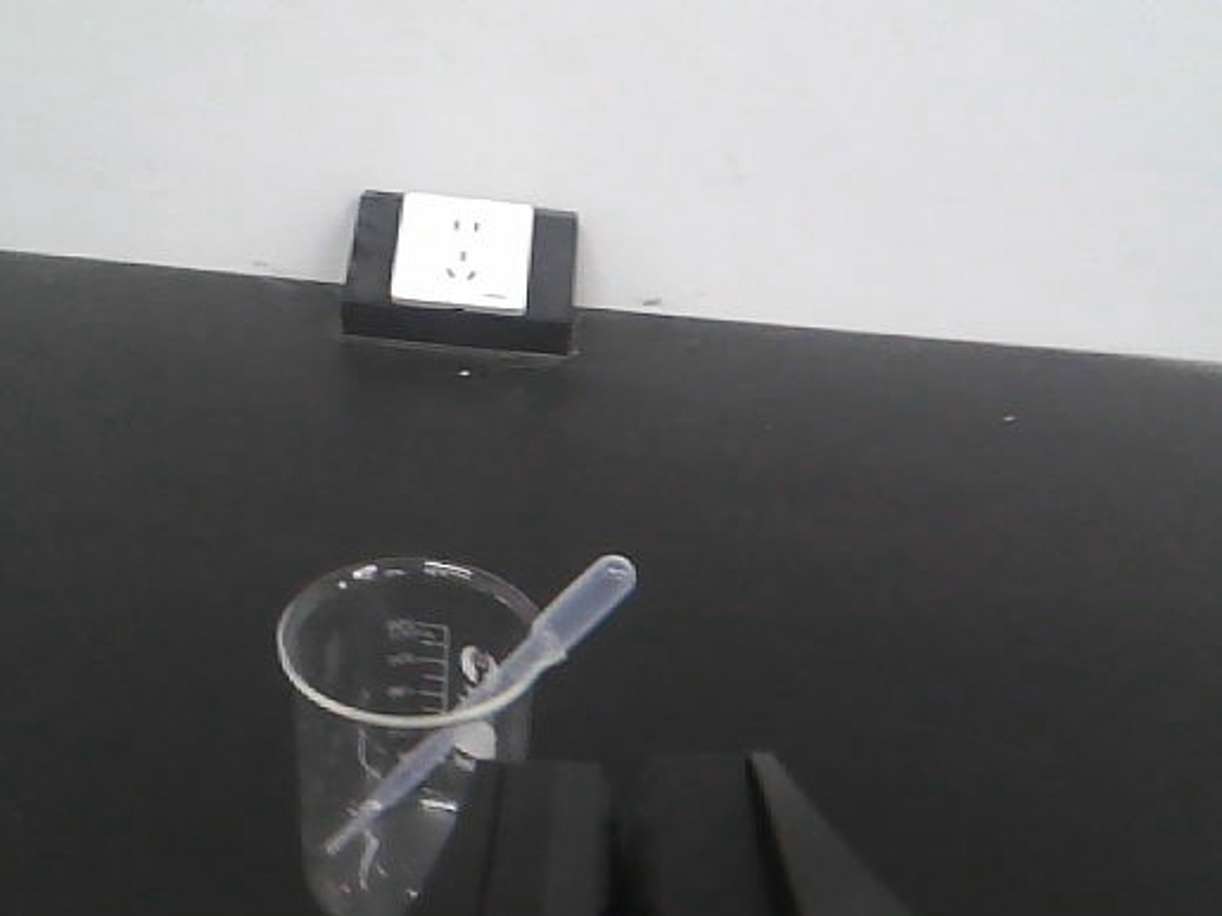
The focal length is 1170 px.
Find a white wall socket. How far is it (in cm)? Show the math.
Pixel: (463, 247)
Edges: (396, 246), (531, 261)
Size in pixels = √((531 - 396)² + (261 - 246)²) = 136 px
Actual size ≈ 8.8 cm
Distance = focal length × actual size / size in pixels = 1170 × 8.8 / 136 = 75.7 cm
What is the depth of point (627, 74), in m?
0.763
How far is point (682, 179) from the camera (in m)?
0.800
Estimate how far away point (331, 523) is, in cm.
57.1
